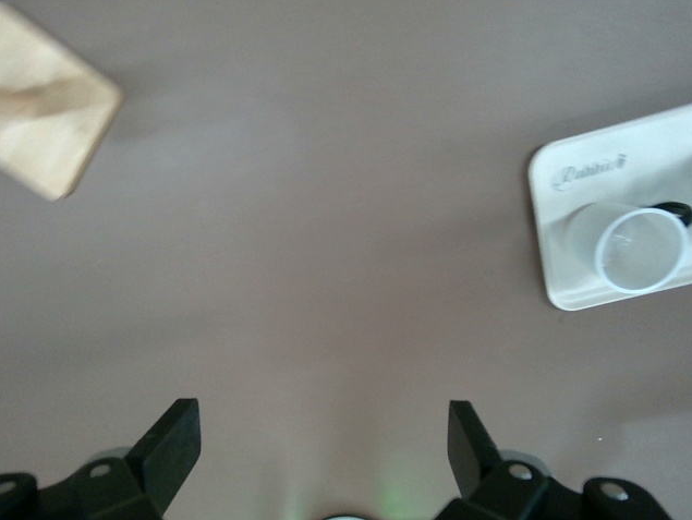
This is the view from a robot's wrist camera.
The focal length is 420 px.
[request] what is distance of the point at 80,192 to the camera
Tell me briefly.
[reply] I'd say 537 mm.
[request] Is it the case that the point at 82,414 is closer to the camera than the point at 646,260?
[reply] No.
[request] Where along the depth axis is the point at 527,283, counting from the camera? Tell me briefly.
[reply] It's roughly 553 mm from the lens.
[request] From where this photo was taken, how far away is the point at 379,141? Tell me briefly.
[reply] 509 mm.
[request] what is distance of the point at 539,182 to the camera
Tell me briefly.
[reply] 515 mm.
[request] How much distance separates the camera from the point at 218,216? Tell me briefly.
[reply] Maybe 540 mm.
